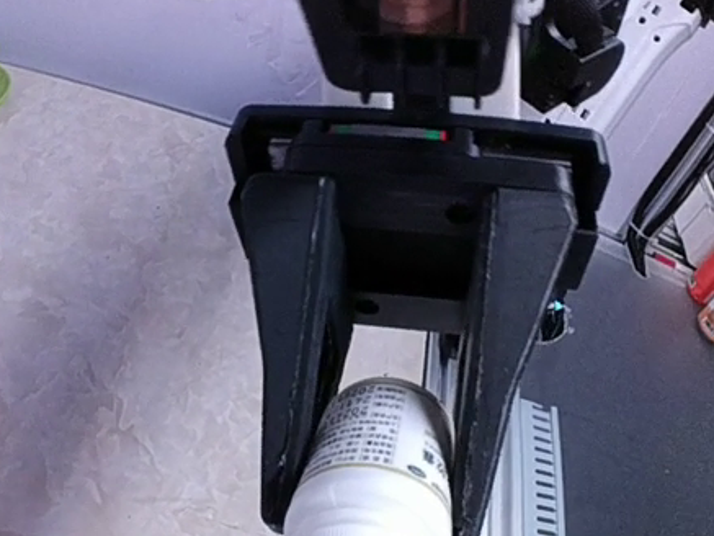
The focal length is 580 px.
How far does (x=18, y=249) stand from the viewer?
16.80 inches

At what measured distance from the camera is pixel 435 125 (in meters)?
0.14

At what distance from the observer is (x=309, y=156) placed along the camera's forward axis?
13.6 centimetres

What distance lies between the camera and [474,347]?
11.5 cm

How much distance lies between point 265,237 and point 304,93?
604 mm

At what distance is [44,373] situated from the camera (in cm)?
36.3

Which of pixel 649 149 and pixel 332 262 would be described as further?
pixel 649 149

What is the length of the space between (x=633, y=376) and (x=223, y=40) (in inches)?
23.90

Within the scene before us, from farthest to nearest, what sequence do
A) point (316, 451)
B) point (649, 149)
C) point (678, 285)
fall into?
point (678, 285) > point (649, 149) > point (316, 451)

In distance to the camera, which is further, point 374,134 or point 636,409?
point 636,409

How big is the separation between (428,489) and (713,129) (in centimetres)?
69.8

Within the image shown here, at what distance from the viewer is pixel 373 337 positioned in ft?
1.59

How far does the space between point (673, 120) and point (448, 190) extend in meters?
0.65

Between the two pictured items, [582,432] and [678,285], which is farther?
[678,285]

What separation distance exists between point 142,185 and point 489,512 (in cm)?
42.2

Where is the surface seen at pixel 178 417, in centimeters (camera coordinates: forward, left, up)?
(37.6, 12.3, -10.2)

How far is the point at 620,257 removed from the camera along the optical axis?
71.8 cm

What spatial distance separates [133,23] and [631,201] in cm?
69.0

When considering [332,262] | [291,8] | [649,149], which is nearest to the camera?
[332,262]

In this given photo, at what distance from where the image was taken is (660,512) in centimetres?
44.0

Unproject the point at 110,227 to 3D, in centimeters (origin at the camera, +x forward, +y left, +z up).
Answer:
(47.7, 21.6, 3.7)

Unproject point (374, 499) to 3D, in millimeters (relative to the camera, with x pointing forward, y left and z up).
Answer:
(95, -3, -40)

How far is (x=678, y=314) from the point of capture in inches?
26.50
